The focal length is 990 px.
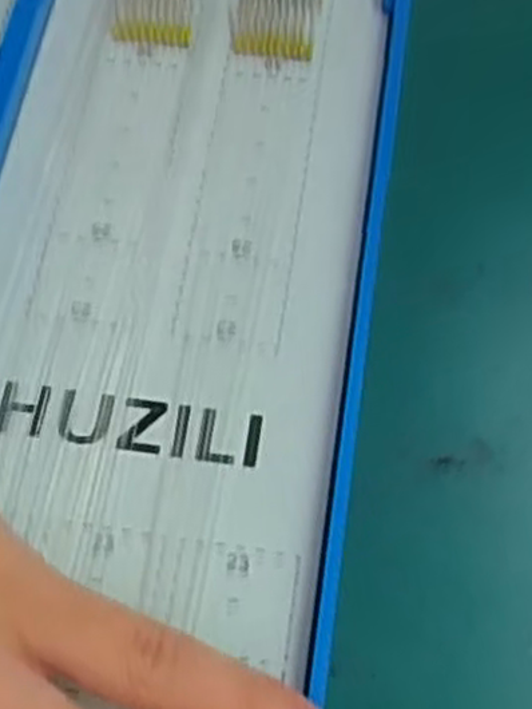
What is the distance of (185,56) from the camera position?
23.8cm

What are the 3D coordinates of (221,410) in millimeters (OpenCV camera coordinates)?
(-9, 11, 196)

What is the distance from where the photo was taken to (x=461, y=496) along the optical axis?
195mm

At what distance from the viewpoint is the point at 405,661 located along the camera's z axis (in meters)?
0.18

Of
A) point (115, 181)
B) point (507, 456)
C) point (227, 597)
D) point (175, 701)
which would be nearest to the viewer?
point (175, 701)

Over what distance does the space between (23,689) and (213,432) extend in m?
0.06

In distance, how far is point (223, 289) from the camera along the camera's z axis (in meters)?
0.21

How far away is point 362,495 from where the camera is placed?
0.19m

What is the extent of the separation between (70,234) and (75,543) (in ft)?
0.23

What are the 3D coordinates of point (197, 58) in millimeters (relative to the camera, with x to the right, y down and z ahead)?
(-16, -69, 237)

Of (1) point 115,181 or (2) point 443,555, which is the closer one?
(2) point 443,555

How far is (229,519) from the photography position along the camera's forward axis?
186 mm

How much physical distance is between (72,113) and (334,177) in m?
0.06

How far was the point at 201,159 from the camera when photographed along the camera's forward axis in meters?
0.22

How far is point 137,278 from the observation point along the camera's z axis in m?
0.21

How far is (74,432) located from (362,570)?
0.201 ft

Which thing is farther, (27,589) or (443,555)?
(443,555)

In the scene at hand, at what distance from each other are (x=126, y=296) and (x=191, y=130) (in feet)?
0.15

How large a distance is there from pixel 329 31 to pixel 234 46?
0.076 ft

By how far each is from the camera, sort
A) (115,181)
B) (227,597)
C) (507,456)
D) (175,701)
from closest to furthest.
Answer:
(175,701)
(227,597)
(507,456)
(115,181)

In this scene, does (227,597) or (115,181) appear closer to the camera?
(227,597)

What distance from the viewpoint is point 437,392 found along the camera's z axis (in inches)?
8.08

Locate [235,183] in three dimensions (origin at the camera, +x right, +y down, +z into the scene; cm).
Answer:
(-0.7, -3.7, 22.1)
